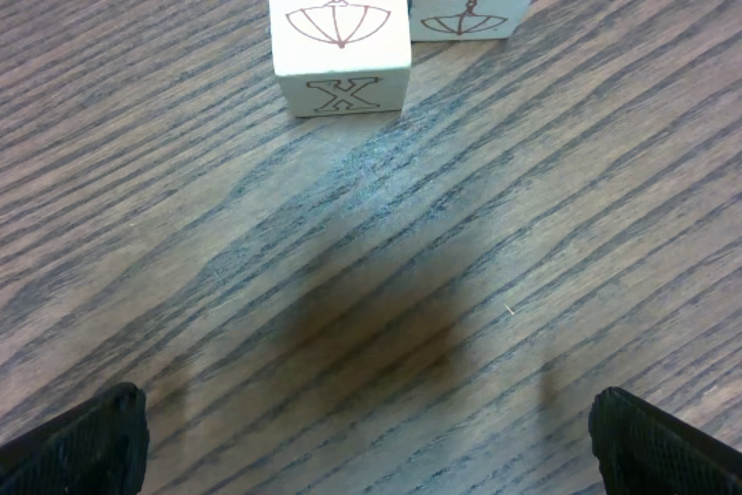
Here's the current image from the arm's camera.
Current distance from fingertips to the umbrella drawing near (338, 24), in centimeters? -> The gap is 8.2 cm.
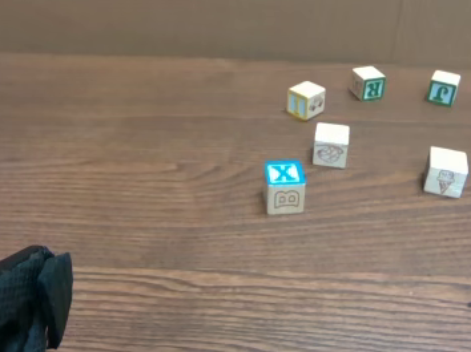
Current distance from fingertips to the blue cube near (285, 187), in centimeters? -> The gap is 24.0 cm.
